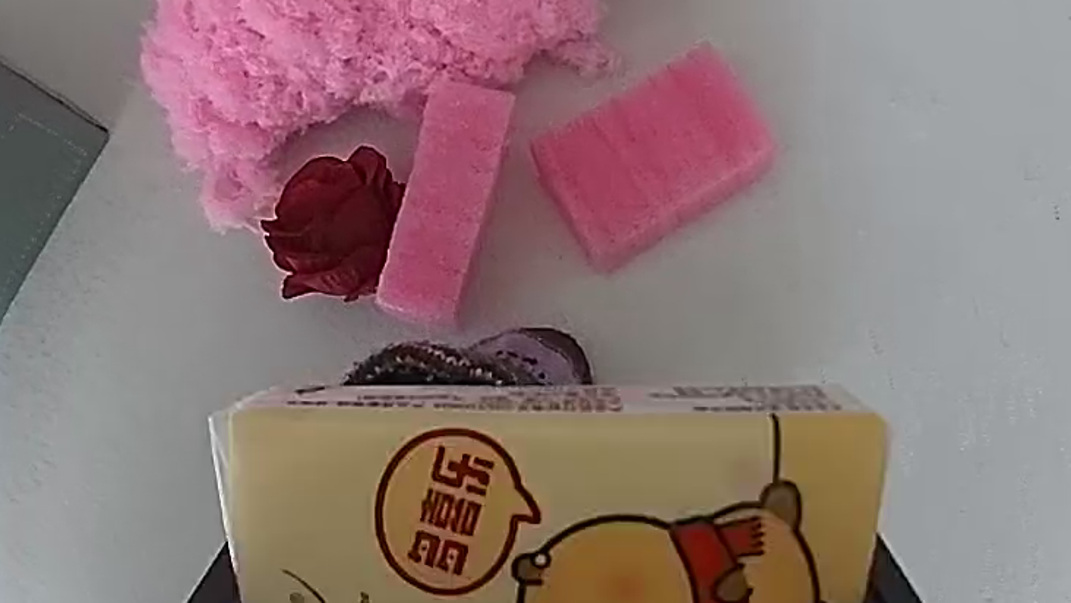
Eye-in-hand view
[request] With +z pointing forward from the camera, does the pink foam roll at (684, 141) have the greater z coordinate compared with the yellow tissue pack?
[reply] yes
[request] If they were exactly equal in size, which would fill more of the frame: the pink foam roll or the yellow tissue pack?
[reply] the yellow tissue pack
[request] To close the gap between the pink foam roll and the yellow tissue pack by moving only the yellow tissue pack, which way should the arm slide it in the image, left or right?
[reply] right
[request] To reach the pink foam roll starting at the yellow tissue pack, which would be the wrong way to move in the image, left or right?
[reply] left
